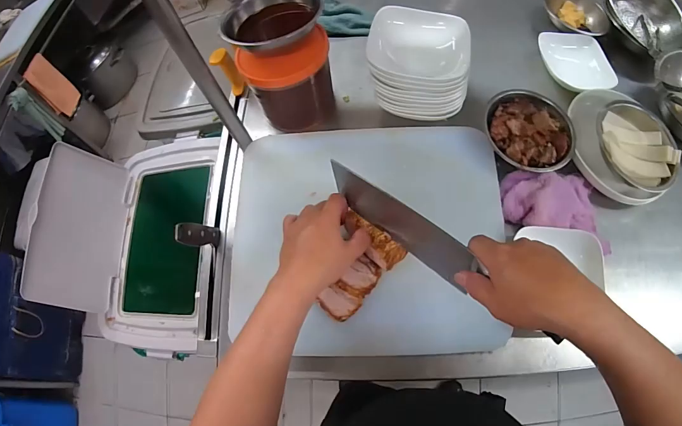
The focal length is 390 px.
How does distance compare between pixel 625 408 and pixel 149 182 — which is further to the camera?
pixel 149 182

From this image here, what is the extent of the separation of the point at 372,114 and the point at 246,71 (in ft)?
0.780

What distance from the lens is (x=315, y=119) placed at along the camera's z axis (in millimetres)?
661

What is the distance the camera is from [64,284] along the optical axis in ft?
2.399

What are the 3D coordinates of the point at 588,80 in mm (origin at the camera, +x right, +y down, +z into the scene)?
(467, -275, 609)

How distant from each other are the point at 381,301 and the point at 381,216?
11.1 cm

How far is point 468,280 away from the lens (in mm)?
342

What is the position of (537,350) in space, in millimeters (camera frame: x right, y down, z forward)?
(278, 189, 473)

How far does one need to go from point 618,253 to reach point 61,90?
207.9 cm

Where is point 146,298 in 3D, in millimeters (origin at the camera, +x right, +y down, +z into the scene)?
(-527, 213, 933)

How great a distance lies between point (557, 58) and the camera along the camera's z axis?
24.75 inches

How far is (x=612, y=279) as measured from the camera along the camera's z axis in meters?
0.507

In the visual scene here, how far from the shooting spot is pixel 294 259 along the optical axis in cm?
42.7

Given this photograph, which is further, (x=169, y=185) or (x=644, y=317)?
(x=169, y=185)

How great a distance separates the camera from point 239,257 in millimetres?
555

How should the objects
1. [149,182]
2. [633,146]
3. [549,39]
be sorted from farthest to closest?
[149,182] → [549,39] → [633,146]

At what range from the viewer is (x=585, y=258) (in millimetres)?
473

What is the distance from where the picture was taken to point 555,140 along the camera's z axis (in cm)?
54.0

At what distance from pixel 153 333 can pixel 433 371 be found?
596 millimetres

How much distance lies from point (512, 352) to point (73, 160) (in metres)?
1.019

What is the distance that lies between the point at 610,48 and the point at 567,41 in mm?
190

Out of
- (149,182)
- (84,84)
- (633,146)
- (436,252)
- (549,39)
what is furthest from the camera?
(84,84)

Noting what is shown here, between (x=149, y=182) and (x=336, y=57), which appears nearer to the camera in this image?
(x=336, y=57)
